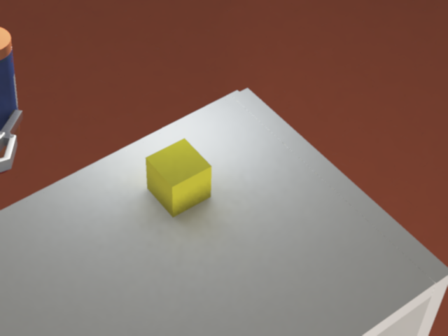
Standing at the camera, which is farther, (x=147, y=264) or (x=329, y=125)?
(x=329, y=125)

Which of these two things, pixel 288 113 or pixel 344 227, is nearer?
pixel 344 227

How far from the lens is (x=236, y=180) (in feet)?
2.316

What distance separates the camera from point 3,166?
109.9 centimetres

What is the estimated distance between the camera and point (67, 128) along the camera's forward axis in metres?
2.548

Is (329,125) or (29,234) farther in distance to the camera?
(329,125)

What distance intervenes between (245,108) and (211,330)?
0.729ft

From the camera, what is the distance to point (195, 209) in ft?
2.247

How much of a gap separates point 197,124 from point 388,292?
0.218 m

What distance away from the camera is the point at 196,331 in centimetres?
61.3

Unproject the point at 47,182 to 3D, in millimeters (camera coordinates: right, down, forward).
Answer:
(-482, 39, 2410)

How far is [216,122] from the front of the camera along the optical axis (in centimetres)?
74.9

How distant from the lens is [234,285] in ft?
2.096

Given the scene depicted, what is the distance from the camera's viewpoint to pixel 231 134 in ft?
2.427

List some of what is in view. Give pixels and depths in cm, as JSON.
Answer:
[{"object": "cube", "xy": [178, 177], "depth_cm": 65.8}]

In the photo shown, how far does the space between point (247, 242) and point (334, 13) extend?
2368 mm

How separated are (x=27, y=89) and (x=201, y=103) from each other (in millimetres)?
525

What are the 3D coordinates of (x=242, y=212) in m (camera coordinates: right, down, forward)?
(0.014, 0.034, 0.684)
